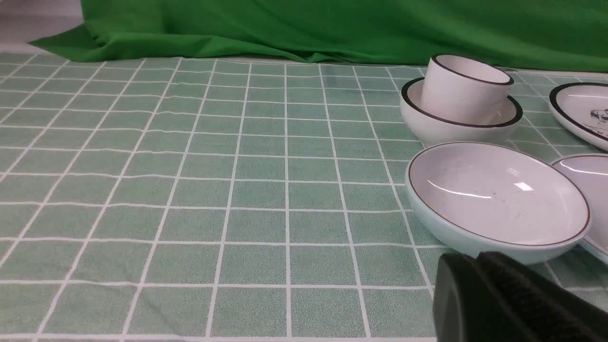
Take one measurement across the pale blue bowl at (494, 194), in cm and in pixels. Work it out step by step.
Actual span ≈ 12.2 cm
Opposite edges: (407, 190), (589, 215)
Span in pixels = sqrt((589 - 407)^2 + (215 - 190)^2) = 184 px
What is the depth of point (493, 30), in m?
0.62
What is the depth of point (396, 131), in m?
0.46
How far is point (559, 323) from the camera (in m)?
0.08
